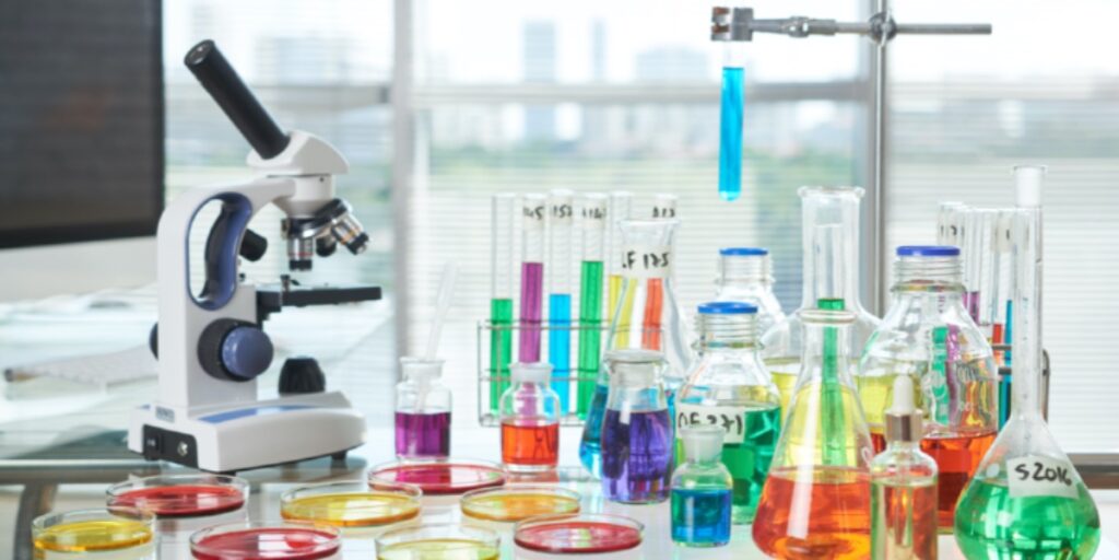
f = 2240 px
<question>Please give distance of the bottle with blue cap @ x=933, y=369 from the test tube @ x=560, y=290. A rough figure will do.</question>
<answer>1 ft</answer>
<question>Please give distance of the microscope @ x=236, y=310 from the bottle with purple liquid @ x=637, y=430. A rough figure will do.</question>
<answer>1 ft</answer>
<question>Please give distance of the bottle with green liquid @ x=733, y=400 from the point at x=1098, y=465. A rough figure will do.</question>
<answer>1 ft</answer>
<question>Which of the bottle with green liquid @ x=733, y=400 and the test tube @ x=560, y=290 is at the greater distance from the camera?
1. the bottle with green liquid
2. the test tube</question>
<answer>2</answer>
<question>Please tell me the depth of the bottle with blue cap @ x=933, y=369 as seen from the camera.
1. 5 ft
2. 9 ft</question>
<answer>1</answer>
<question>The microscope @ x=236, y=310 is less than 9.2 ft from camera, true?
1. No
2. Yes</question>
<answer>2</answer>
